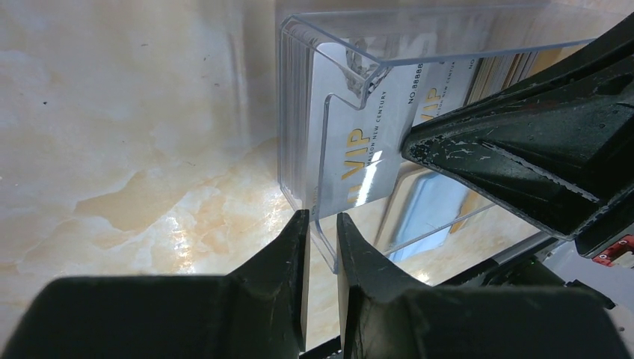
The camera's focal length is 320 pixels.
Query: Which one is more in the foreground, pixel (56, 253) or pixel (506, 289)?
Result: Pixel (506, 289)
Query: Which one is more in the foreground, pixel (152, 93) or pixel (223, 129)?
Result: Pixel (152, 93)
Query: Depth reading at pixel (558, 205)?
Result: 14.1cm
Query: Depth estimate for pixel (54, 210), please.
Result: 12.7cm
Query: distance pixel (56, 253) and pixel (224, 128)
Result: 9.0cm
